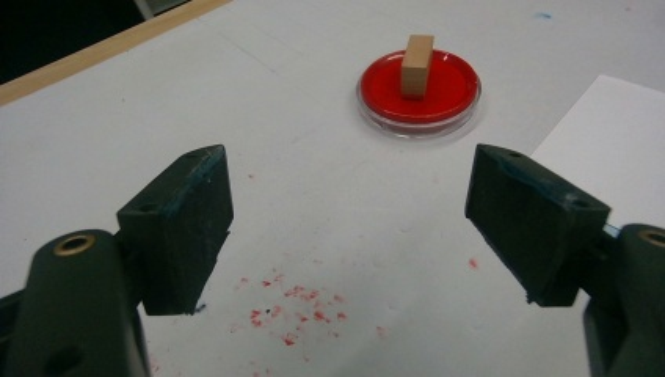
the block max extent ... 4.2 cm.
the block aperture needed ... 1.6 cm.
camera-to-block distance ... 20.0 cm.
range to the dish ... 21.7 cm.
